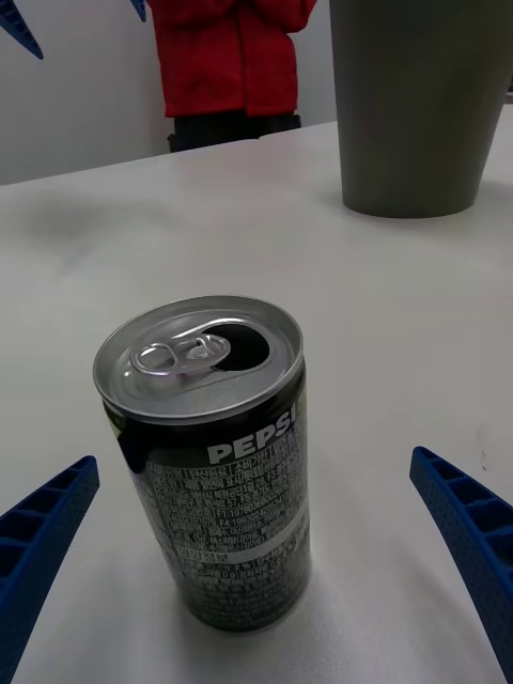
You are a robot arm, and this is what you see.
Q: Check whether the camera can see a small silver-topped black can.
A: Yes.
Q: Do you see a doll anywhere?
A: No.
